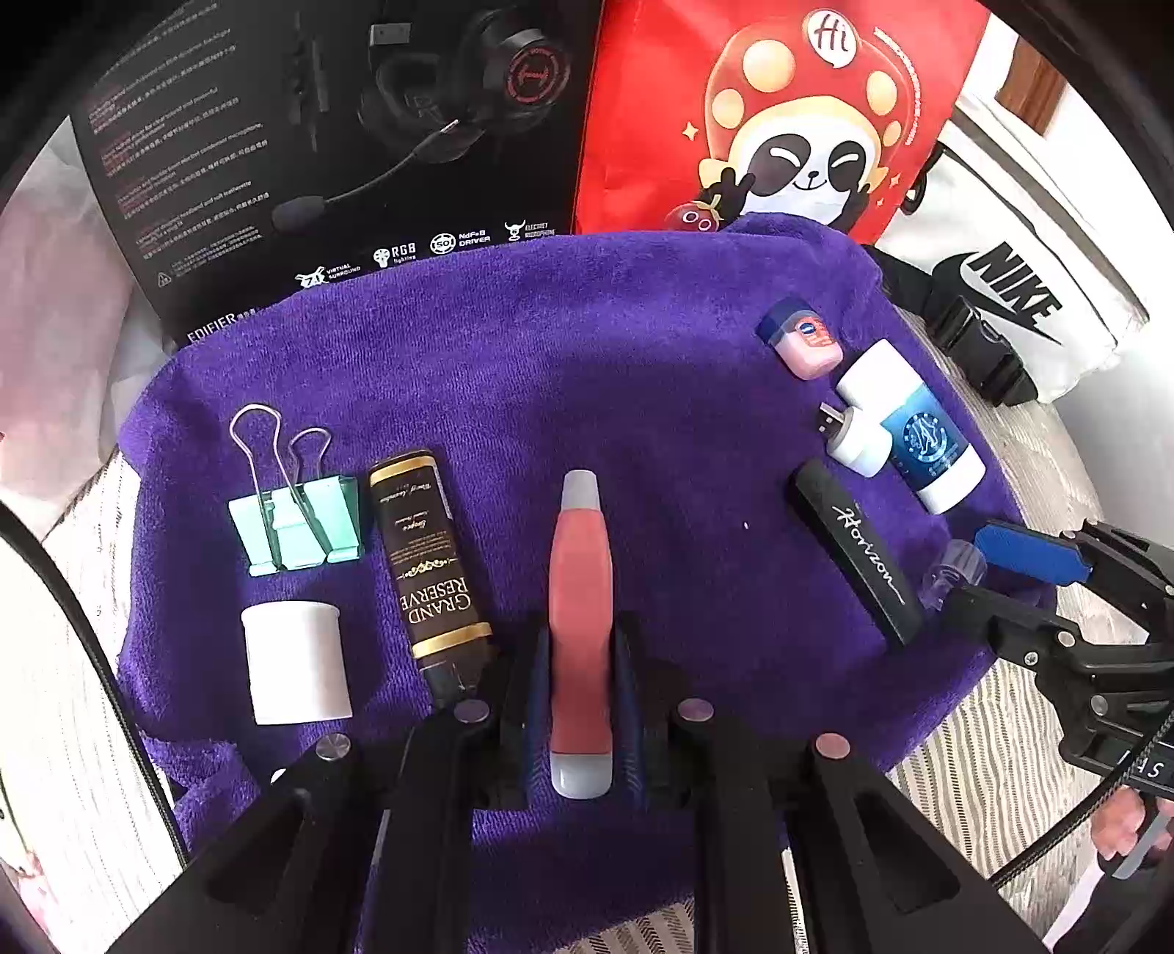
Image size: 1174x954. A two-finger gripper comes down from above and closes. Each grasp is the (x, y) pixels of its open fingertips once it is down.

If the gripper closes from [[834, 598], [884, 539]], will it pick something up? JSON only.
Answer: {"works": true}

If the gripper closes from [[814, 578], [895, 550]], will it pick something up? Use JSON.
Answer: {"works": true}

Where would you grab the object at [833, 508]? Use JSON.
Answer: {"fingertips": [[825, 590], [880, 526]]}

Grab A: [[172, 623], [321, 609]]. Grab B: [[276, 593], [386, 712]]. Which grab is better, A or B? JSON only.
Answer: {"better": "B", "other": "finger_hits_object"}

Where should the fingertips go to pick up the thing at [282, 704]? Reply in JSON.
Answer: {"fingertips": [[248, 675], [387, 659]]}

